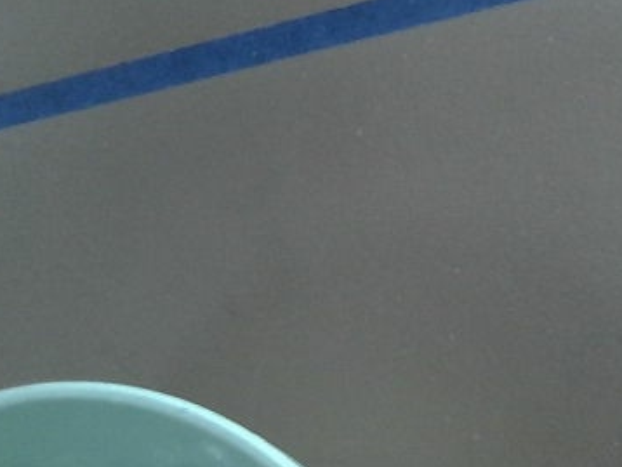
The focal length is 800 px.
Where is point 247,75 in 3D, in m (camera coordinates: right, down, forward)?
(-0.016, -0.041, 0.214)

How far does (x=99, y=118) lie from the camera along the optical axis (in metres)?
0.224

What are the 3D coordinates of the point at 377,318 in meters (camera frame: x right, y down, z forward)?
(0.016, 0.020, 0.192)

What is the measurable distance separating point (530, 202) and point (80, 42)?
0.130m

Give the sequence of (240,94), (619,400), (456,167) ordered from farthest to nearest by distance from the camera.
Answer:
1. (240,94)
2. (456,167)
3. (619,400)

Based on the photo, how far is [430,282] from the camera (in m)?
0.190

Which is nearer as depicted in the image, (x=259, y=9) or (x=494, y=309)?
(x=494, y=309)

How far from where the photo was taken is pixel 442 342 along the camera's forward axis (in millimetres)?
186

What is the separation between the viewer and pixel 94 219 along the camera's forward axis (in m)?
0.218

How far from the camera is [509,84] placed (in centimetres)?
19.3

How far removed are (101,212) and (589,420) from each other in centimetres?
13.4

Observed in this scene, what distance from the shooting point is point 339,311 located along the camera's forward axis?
7.66 inches

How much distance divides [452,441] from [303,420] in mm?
36

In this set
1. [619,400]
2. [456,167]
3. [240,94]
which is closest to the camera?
[619,400]

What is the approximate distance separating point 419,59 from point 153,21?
74 millimetres

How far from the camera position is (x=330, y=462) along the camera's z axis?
0.188 m

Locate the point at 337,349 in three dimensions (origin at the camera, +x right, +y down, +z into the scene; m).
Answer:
(0.006, 0.028, 0.193)

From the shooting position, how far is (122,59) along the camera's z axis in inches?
8.87

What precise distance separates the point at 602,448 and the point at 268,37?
13.1 centimetres

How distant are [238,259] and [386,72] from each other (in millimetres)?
60

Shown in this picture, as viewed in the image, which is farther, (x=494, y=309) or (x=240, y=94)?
(x=240, y=94)

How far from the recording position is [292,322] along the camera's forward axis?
19.7 centimetres
